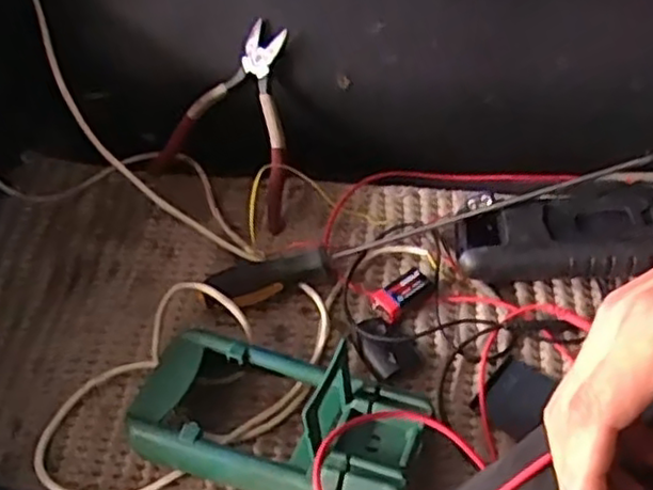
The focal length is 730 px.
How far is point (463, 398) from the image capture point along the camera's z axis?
544mm

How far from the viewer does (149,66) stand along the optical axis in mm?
713

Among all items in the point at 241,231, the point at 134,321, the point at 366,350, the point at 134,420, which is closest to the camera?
the point at 134,420

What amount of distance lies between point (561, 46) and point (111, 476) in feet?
1.656

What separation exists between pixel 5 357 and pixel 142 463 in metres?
0.172

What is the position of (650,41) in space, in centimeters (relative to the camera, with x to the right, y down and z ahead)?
(28.1, -17.6, 62.1)

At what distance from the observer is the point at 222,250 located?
66.0 centimetres

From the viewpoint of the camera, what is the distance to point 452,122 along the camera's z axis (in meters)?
0.682

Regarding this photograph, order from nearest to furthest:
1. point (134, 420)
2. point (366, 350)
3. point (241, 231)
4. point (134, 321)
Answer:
point (134, 420)
point (366, 350)
point (134, 321)
point (241, 231)

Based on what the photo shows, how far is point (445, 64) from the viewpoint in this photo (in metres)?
0.653

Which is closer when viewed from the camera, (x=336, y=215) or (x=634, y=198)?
(x=634, y=198)

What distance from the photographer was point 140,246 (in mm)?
679

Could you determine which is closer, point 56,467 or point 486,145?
point 56,467

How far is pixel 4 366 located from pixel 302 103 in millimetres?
337

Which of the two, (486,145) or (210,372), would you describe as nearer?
(210,372)

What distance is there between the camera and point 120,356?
0.607 m

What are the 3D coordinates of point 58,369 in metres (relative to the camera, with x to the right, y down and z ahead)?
(-0.212, 0.101, 0.603)

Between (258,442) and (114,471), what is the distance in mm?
104

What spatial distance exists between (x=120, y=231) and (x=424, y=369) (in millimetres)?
313

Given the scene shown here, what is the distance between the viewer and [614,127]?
651mm

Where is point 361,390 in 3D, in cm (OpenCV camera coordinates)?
(2.4, 9.9, 49.2)

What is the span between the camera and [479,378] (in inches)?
21.63

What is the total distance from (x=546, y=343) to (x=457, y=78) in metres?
0.253
